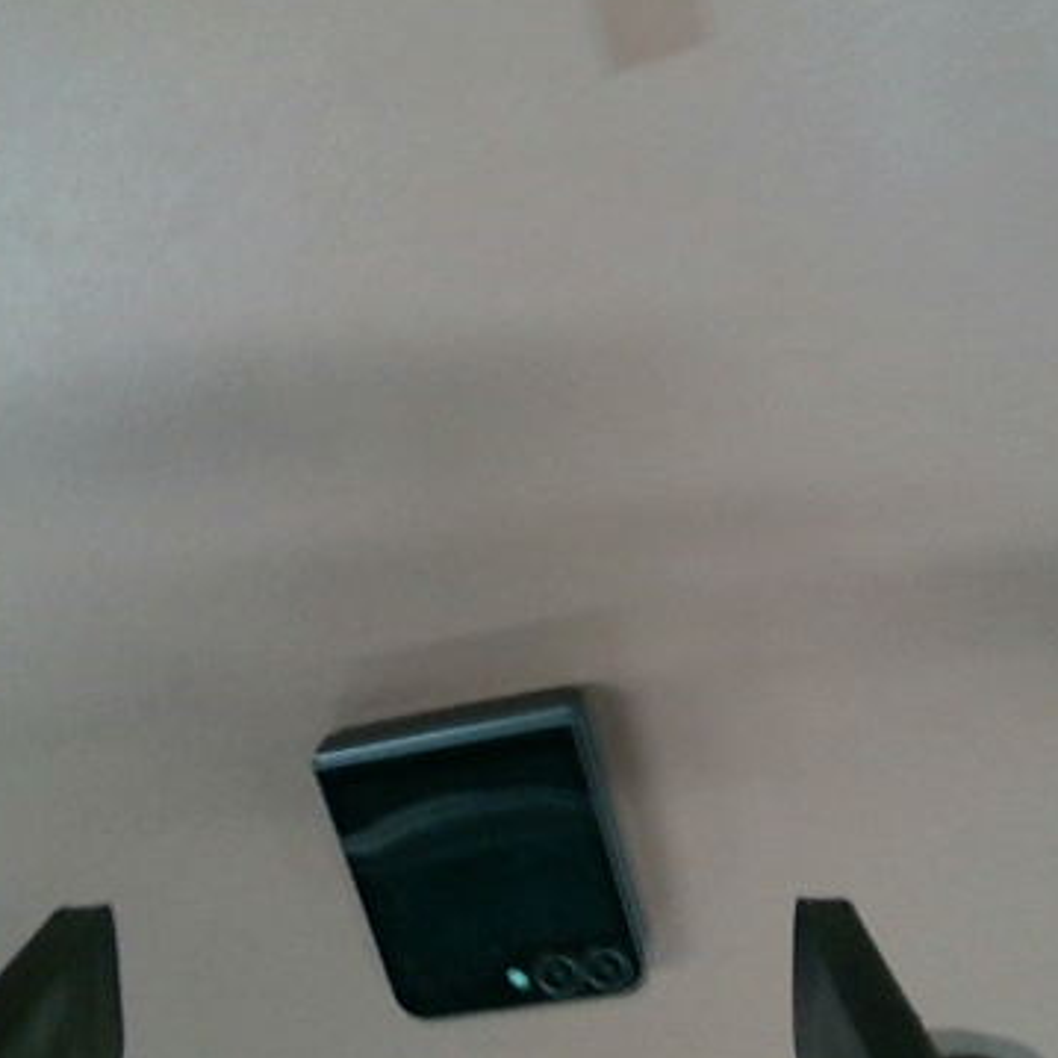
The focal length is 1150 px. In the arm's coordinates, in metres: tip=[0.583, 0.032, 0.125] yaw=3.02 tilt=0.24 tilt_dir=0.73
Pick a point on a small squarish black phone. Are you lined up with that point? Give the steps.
Small squarish black phone: at (481, 859)
Going straight down, the gripper lands at: (573, 605)
Error right in the picture ≈ -0.022 m
Error up in the picture ≈ -0.066 m
Picture right, in the arm's axes = (cos(yaw), sin(yaw)) = (cos(3.02), sin(3.02)) = (-0.993, 0.121)
Picture up, in the arm's axes = (-sin(yaw), cos(yaw)) = (-0.121, -0.993)
Move = error right · picture right + error up · picture up = -0.022 · (-0.993, 0.121) + (-0.066) · (-0.121, -0.993) = (0.030, 0.063) m
Goal = tip + move = (0.583, 0.032) + (0.030, 0.063) = (0.613, 0.095) m
Distance to move = √(0.030² + 0.063²) = 0.070 m
Lined up (within 0.02 m)? 0.070 ≥ 0.02, so no
